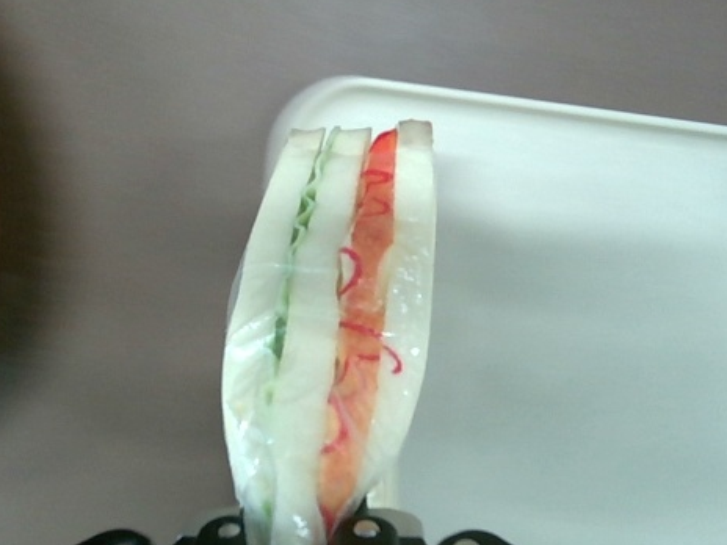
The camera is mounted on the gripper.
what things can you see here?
a wrapped sandwich, a pale tray, gripper fingers
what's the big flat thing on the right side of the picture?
a pale tray or lid
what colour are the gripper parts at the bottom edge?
they're black with silvery screws.
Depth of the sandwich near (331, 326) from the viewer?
12.9 cm.
